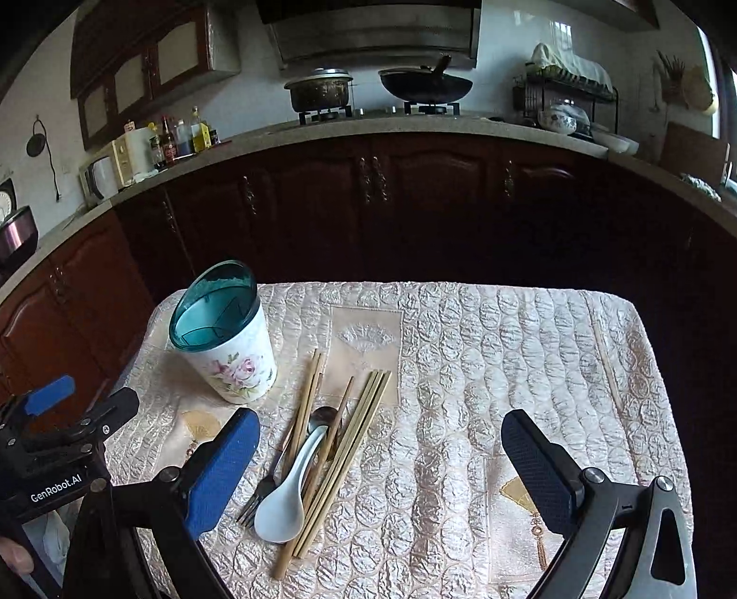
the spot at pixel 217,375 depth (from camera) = 341 mm
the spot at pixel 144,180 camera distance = 925 mm
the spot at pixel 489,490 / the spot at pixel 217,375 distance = 377 mm
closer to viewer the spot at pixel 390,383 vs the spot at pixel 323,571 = The spot at pixel 323,571
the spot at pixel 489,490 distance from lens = 280 mm
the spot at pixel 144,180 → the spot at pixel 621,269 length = 1801 mm
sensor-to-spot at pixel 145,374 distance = 425 mm
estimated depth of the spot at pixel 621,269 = 643 mm
